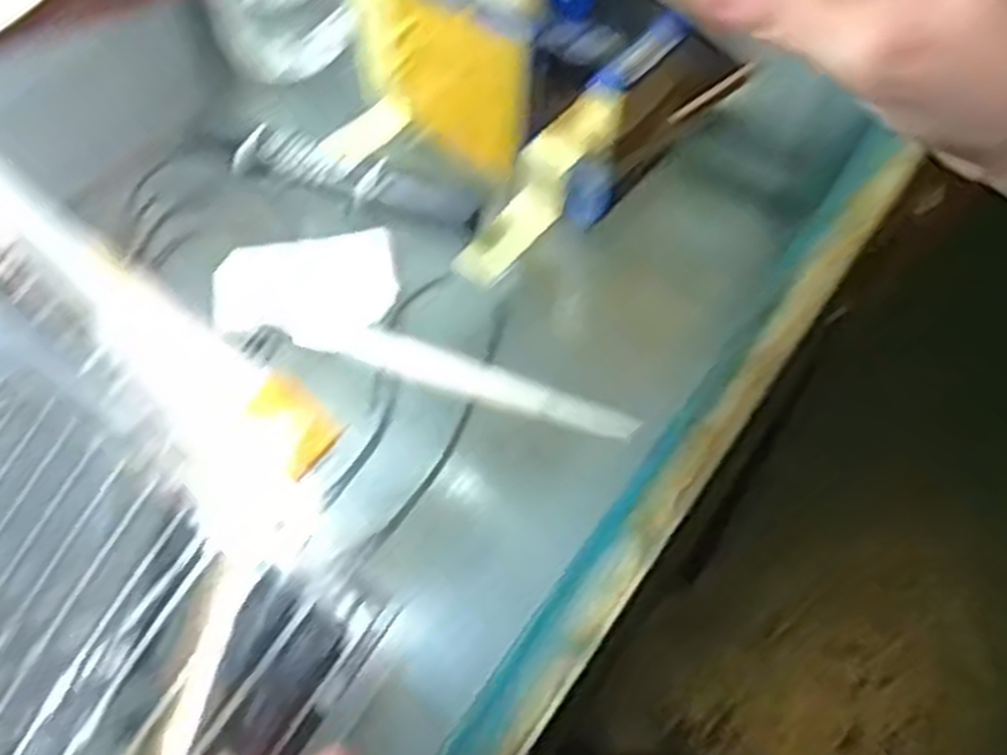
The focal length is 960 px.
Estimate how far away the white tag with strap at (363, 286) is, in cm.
37.5
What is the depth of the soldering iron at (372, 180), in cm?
41.0
